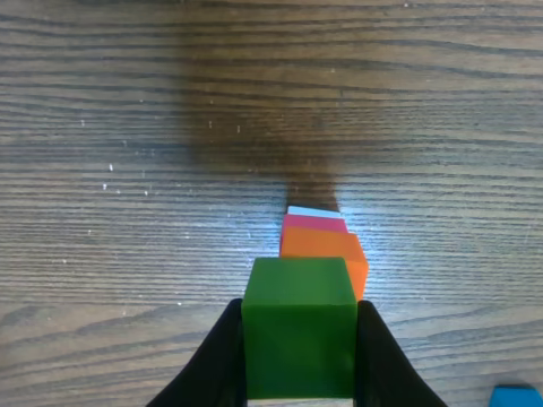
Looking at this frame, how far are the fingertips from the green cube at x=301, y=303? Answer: ~17 mm
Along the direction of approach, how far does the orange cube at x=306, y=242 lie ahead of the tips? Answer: ~37 mm
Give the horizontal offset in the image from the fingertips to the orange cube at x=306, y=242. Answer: 2 mm right
